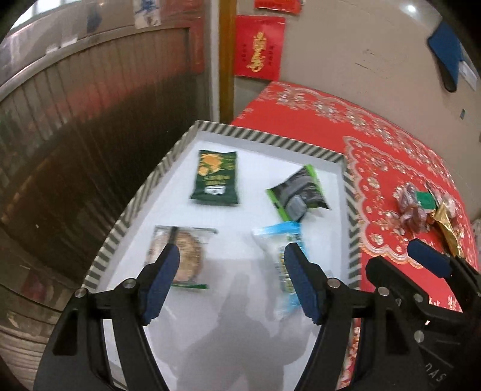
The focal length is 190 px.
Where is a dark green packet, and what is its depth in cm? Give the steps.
Pixel: (216, 168)
Edge pixels: (196, 176), (235, 178)
Span in the image = √((235 - 196)² + (178 - 176)²) = 39 px
Physical span ≈ 4.7 cm
Depth = focal length × physical span / span in the image = 190 × 4.7 / 39 = 22.9 cm
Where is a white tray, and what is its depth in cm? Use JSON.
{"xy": [221, 337], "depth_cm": 12.2}
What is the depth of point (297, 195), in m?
0.185
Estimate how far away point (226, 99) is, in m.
0.662
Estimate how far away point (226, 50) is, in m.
0.501
